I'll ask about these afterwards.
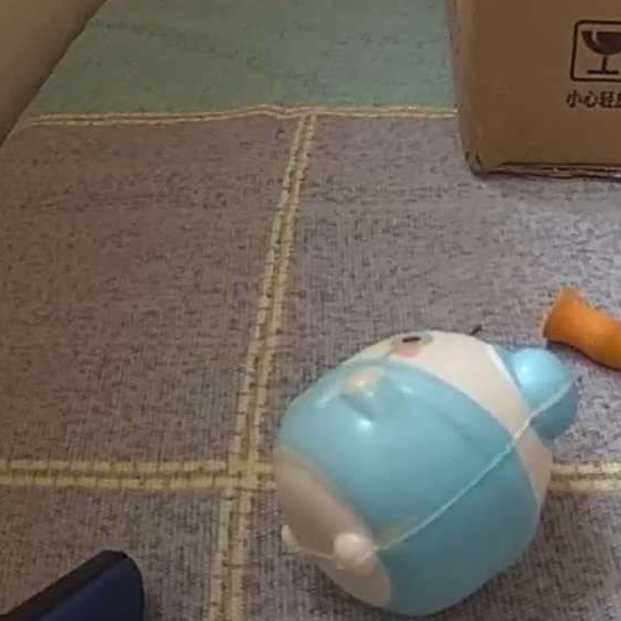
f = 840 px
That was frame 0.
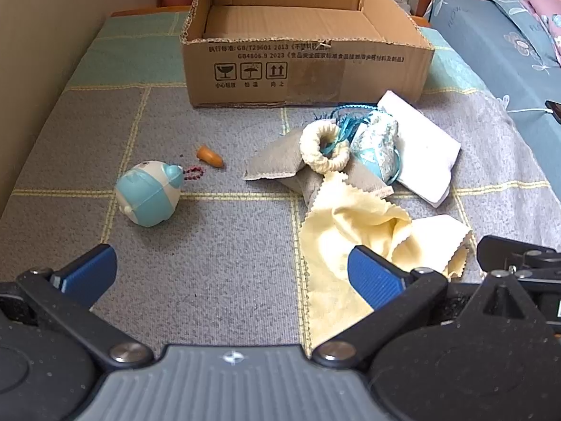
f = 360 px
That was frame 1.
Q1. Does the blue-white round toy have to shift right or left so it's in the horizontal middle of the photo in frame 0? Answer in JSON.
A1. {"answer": "left"}

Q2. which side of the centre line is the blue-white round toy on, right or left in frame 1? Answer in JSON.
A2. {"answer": "left"}

